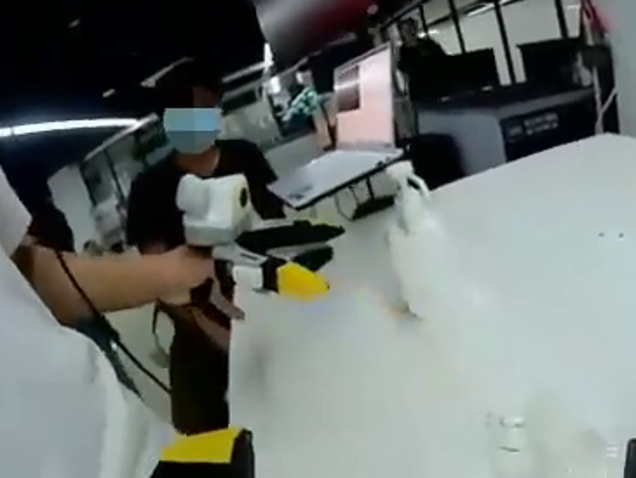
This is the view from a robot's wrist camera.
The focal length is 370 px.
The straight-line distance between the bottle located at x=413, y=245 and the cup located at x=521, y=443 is 9.7 inches.
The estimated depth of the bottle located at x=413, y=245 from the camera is 16.3 inches.
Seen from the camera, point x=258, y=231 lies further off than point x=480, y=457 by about 8.0 inches.
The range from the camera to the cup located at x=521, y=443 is 9.2 inches.
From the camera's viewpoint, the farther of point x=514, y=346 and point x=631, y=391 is point x=514, y=346.
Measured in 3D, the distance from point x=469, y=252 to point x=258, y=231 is 13.0 inches.
